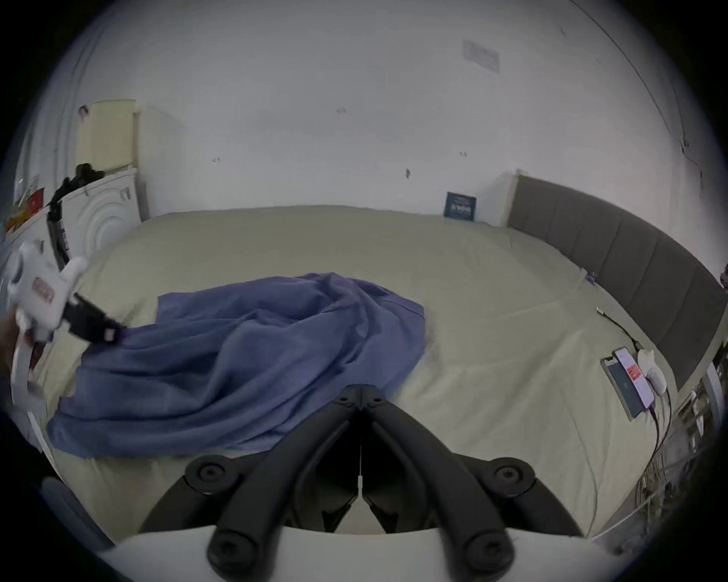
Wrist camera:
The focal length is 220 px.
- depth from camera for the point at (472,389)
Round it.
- In camera coordinates, the point at (472,389) has a depth of 20cm.
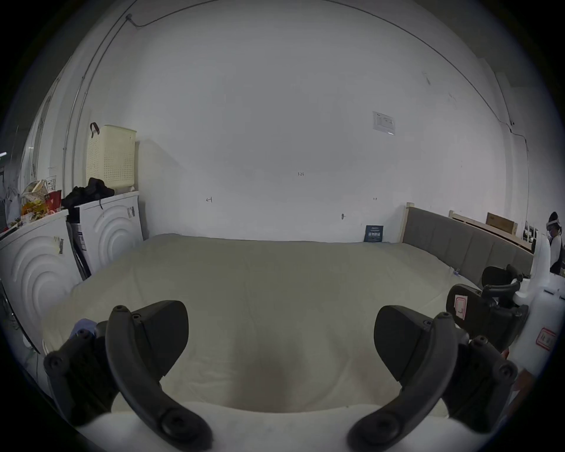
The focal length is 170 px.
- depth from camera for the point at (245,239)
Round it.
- In camera coordinates, the point at (245,239) has a depth of 120cm.
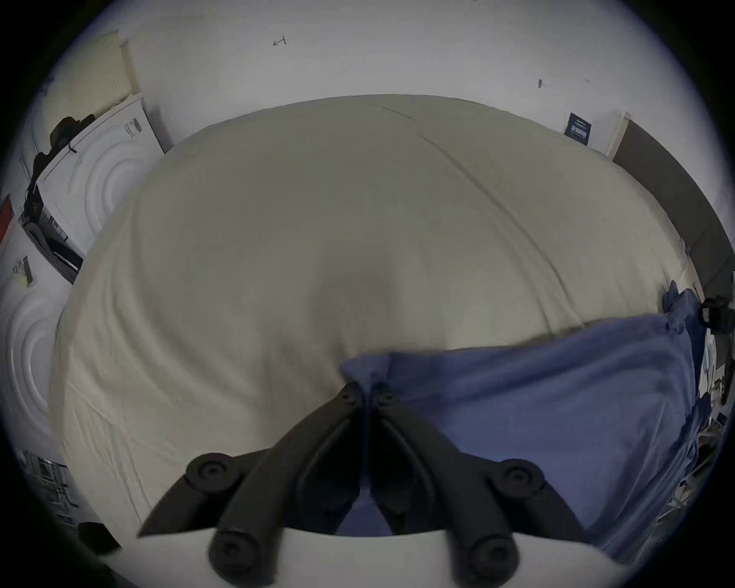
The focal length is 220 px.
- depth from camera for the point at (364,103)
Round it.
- In camera coordinates, the point at (364,103) has a depth of 41cm.
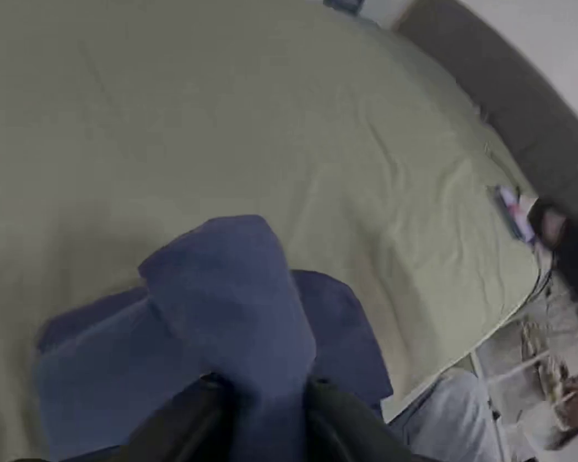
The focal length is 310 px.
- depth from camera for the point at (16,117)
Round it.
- In camera coordinates, the point at (16,117) has a depth of 23cm.
